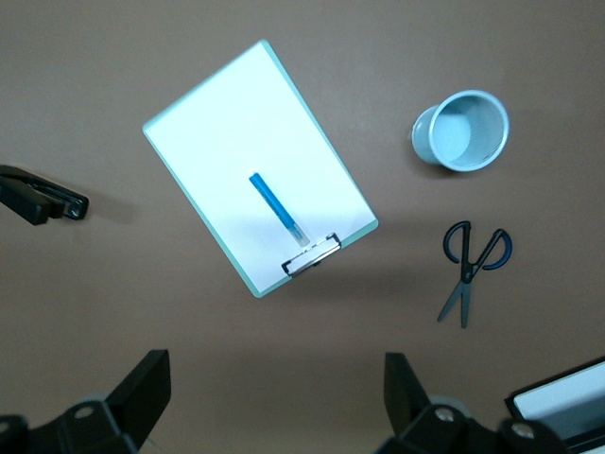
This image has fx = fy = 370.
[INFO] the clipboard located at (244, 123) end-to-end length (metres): 0.310
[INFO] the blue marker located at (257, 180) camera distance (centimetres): 52.5
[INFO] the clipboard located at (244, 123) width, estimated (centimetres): 22.1
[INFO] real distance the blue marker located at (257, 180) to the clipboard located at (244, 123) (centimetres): 8.4
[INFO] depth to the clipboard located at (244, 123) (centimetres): 52.6
